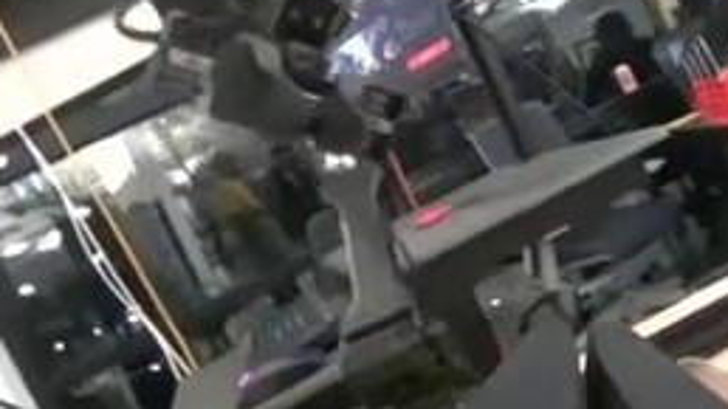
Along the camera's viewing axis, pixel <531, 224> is 1.24 metres out.
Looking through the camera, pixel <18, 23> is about 3.78 metres away.
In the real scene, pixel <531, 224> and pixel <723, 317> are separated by 0.44 metres, point to point.
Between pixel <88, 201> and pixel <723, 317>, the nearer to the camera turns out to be pixel <723, 317>.
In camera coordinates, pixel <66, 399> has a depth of 3.81 metres.
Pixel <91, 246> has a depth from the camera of 3.78 metres.
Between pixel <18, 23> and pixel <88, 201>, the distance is 0.74 metres.
